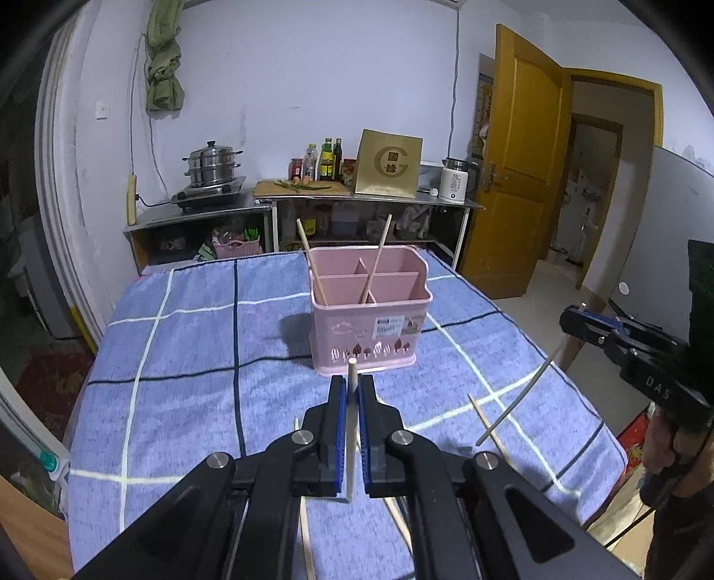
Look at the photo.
Prompt: Which has more distance from the camera: the point at <234, 362> or the point at <366, 215>? Use a full sentence.
Response: Ranking the point at <366, 215> and the point at <234, 362> by depth, the farther comes out as the point at <366, 215>.

Prompt: How far apart are the point at <507, 103> and the point at <409, 340> in real space, point to point? Roughly is fine. Use a full sentence.
Response: In the real scene, the point at <507, 103> and the point at <409, 340> are separated by 162 cm, point to point.

Prompt: dist the point at <413, 274> to the point at <277, 83>? Roughly is fine. Use a full sentence.
Response: The actual distance between the point at <413, 274> and the point at <277, 83> is close to 152 cm.

